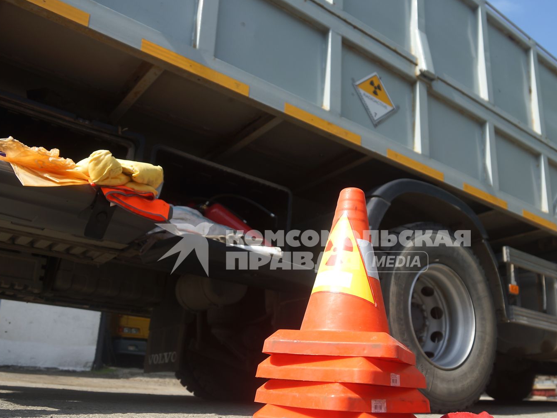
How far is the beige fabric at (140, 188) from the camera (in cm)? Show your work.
Opposite edges: (123, 185), (158, 190)
Actual span ≈ 17.2 cm
Span in pixels = sqrt((158 - 123)^2 + (190 - 185)^2) = 35 px
Focal length ≈ 500 px
Depth = focal length * actual span / span in pixels = 500 * 17.2 / 35 = 245.7 cm
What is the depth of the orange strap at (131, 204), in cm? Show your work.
Opposite edges: (98, 187), (171, 218)
Actual span ≈ 37.6 cm
Span in pixels = sqrt((171 - 98)^2 + (218 - 187)^2) = 79 px
Depth = focal length * actual span / span in pixels = 500 * 37.6 / 79 = 238.0 cm
